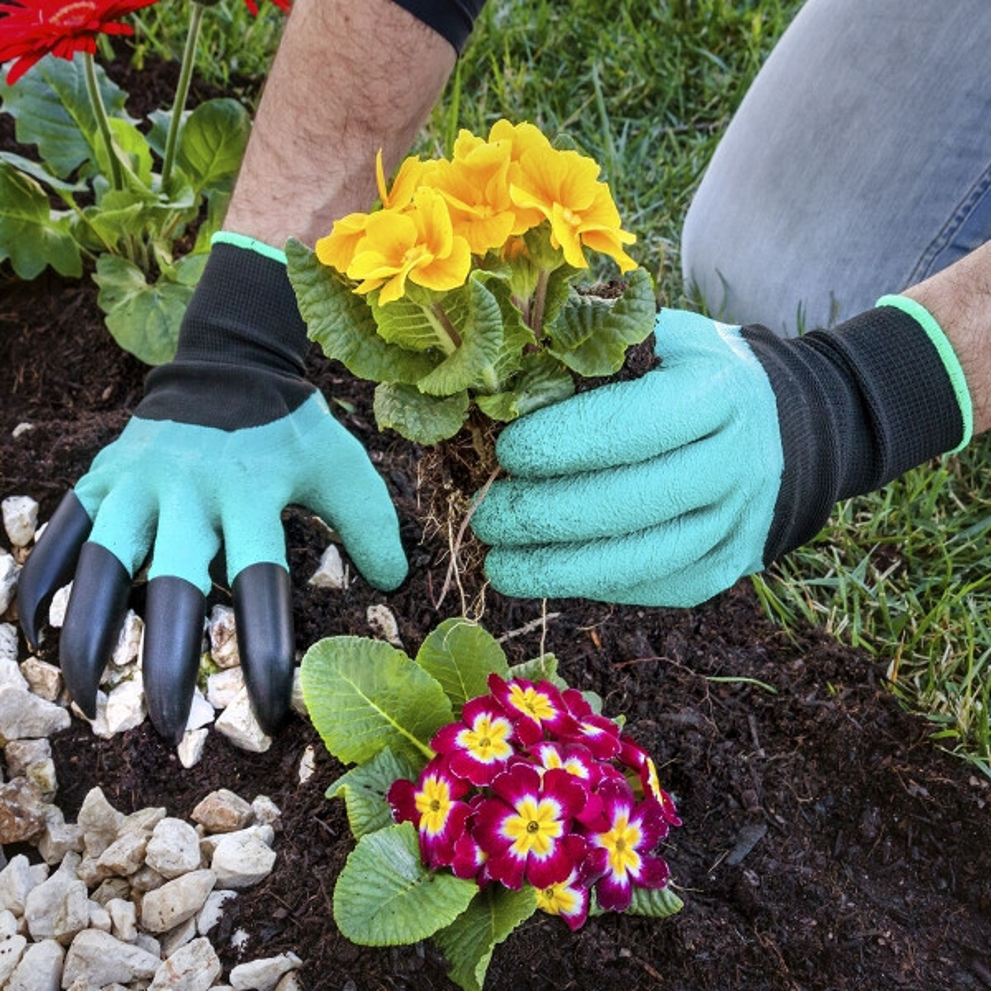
In the real world, how wide is the leafy plant at pixel (481, 795), in centimeters? Digits only.
19.7

Any idea how wide the small green plant at pixel (476, 283) is, in centimeters? Digits only.
13.6

For the gardening glove at pixel (207, 497), is its width over 8 centimeters?
Yes.

Identify whichever of the small green plant at pixel (476, 283) and the white gravel stone at pixel (106, 962) lies farther from the camera.
white gravel stone

Which of the leafy plant at pixel (481, 795) and the gardening glove at pixel (207, 497) is at the front, depth-wise?
leafy plant

